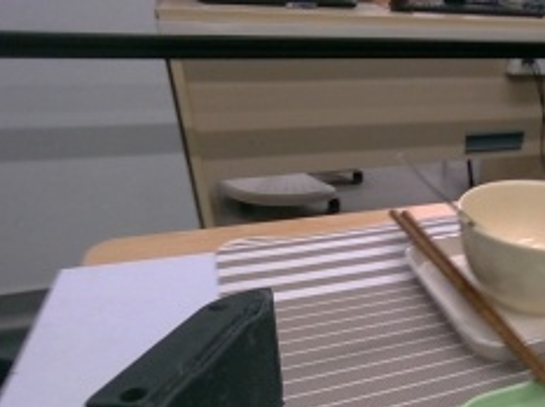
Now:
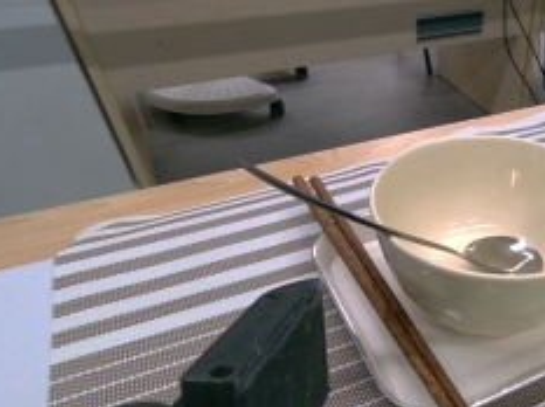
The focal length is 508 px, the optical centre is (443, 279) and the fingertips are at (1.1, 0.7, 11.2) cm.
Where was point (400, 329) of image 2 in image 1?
[474, 296]
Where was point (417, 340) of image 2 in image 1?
[486, 301]
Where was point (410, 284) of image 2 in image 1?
[483, 269]
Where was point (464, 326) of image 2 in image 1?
[519, 301]
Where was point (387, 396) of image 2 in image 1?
[463, 338]
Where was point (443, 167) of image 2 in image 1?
[504, 199]
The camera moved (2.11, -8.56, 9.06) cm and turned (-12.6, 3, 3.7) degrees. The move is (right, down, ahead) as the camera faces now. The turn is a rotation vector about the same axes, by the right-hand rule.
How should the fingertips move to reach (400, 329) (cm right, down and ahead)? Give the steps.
Same point in image 1: (474, 296)
Lens distortion: small
Without the rotation = (474, 296) rotated by (12.6, -3, -3.7) degrees = (445, 182)
Parallax in y = 182 - 329 = -147 px
Pixels from centre = 182 - 279 = -97 px
Depth = (focal length · move down - pixels from centre · move ahead) / parallax = (508 · (-8.56) - (-97) · 9.06) / (-147) = (-4348.48 - (-878.82)) / (-147) = -3469.66 / (-147) = 23.6 cm
Right of the camera = (x - centre x) · depth / focal length = (400 - 443) · 23.6 / 508 = -2.0 cm
Down from the camera = (y - centre y) · depth / focal length = (329 - 279) · 23.6 / 508 = 2.3 cm
Offset = (right, down, depth) - fingertips = (-2.0, 2.3, 23.6) - (1.1, 0.7, 11.2) = (-3.1, 1.6, 12.4) cm
If I closed now, would that point be between the fingertips? no
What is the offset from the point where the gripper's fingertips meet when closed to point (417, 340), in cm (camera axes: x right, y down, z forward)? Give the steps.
Same point in image 1: (486, 301)
Lens distortion: small
Without the rotation = (486, 301) rotated by (12.6, -3, -3.7) degrees = (457, 186)
Parallax in y = 186 - 340 = -154 px
Pixels from centre = 186 - 279 = -93 px
Depth = (focal length · move down - pixels from centre · move ahead) / parallax = (508 · (-8.56) - (-93) · 9.06) / (-154) = (-4348.48 - (-842.58)) / (-154) = -3505.9 / (-154) = 22.8 cm
Right of the camera = (x - centre x) · depth / focal length = (417 - 443) · 22.8 / 508 = -1.2 cm
Down from the camera = (y - centre y) · depth / focal length = (340 - 279) · 22.8 / 508 = 2.7 cm
Offset = (right, down, depth) - fingertips = (-1.2, 2.7, 22.8) - (1.1, 0.7, 11.2) = (-2.3, 2.0, 11.6) cm
If I closed now, would that point be between the fingertips? no
